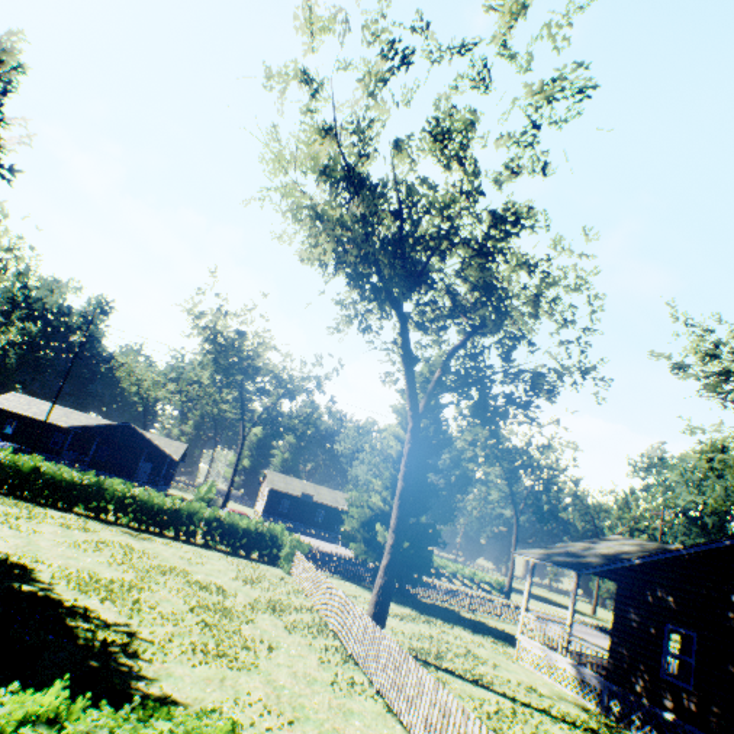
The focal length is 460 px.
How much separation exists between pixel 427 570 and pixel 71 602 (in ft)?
73.1

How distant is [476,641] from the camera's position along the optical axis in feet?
71.2

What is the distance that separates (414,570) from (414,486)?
5.32 m

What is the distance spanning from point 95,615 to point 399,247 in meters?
15.9

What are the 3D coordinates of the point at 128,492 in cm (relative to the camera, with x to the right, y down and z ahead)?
(-1365, 720, 2556)

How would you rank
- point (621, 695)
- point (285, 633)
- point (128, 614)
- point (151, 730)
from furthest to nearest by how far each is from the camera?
point (621, 695) > point (285, 633) > point (128, 614) > point (151, 730)

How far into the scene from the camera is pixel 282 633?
1398 cm

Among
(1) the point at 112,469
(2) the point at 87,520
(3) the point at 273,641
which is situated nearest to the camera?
(3) the point at 273,641

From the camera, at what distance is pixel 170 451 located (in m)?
54.5

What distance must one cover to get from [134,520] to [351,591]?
12993mm

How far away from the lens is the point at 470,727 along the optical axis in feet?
25.4

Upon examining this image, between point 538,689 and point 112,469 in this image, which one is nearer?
point 538,689

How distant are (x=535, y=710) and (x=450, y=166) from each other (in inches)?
708

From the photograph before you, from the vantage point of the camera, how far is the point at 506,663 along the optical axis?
62.6 feet

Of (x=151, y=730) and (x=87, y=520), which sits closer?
(x=151, y=730)

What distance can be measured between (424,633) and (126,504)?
697 inches

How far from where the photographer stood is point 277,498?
6001cm

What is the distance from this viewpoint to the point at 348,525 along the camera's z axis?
3118 centimetres

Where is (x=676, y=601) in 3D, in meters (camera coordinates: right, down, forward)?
(9.86, 7.52, 14.86)

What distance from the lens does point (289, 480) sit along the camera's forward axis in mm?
64041

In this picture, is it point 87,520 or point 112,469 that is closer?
point 87,520

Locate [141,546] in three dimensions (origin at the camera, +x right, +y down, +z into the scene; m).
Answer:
(-10.54, 8.38, 20.78)

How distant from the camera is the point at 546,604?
6112cm
